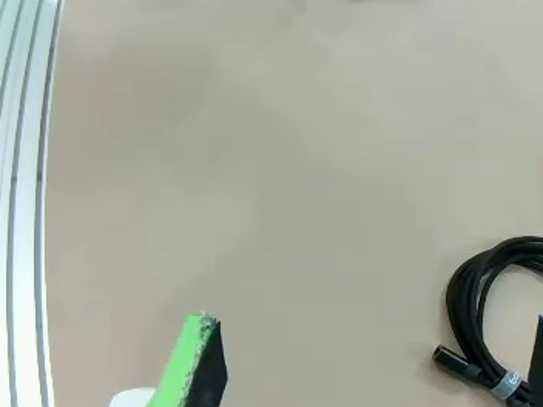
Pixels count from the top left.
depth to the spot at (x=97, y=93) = 0.446 metres.
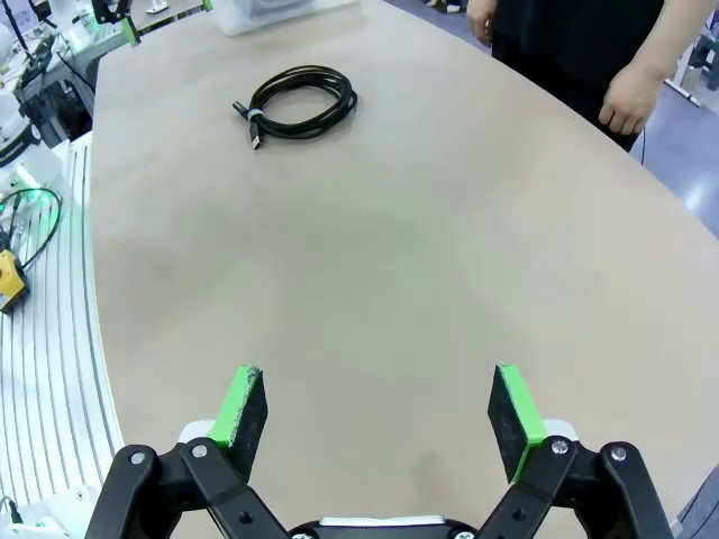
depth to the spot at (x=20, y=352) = 0.481 metres.
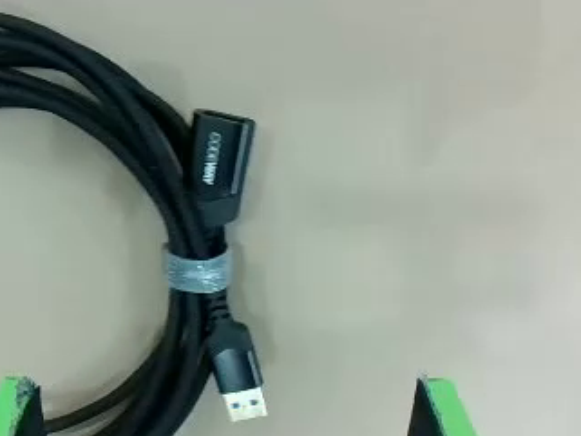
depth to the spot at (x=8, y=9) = 0.177 metres.
